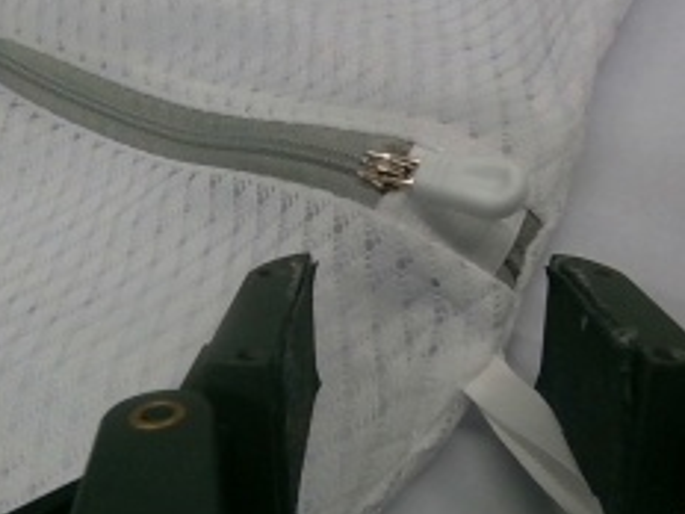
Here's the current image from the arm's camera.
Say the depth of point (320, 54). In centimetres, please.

15.6 centimetres

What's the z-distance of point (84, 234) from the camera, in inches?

5.7 inches

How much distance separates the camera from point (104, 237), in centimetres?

14.3 centimetres

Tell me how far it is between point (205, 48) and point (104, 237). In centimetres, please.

5.7 centimetres

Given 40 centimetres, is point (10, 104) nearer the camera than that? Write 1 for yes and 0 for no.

1

